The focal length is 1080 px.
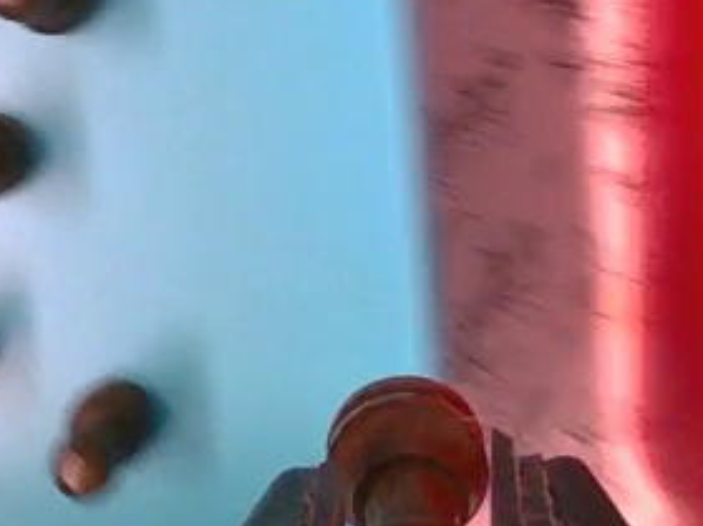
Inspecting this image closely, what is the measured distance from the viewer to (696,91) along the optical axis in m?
0.160

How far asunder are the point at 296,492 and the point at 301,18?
0.123 meters

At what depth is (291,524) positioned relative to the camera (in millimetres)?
78

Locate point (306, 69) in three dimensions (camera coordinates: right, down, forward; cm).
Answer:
(-0.8, -3.5, 19.2)

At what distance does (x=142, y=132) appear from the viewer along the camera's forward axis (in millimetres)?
195

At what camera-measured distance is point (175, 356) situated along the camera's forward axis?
0.203 meters

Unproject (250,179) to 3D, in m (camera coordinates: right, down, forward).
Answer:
(-0.018, -0.015, 0.197)

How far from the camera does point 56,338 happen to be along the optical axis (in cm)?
20.3

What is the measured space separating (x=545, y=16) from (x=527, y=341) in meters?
0.060

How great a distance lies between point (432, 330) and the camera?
0.668 ft

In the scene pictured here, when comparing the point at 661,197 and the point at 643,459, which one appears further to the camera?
the point at 643,459

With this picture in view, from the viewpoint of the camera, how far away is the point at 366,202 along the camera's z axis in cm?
19.7

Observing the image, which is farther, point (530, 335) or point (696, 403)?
point (530, 335)

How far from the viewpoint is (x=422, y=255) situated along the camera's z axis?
0.200 meters

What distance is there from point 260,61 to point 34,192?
4.7 cm

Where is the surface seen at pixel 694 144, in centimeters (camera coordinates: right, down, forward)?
(5.2, -1.8, 16.2)

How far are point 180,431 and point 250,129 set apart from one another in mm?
57

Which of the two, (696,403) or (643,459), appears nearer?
(696,403)

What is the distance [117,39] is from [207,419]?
0.071 meters

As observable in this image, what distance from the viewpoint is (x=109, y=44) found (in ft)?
0.630

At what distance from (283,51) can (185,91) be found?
0.019 metres
